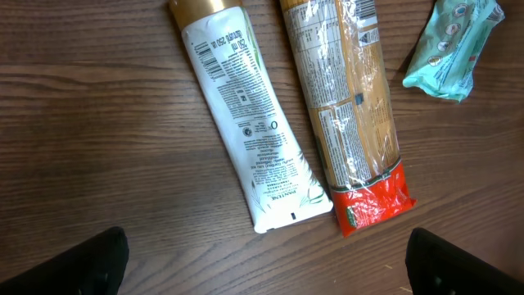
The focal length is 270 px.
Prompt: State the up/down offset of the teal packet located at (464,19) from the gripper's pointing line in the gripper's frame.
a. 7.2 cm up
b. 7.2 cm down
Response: a

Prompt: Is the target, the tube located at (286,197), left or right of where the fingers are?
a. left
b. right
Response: b

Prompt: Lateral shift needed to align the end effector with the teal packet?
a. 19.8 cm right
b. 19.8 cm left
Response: a

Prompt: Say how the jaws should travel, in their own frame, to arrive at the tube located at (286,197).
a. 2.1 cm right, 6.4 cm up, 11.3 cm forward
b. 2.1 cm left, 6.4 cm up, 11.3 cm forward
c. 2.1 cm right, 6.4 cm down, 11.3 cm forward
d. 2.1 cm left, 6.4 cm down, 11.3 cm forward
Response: c

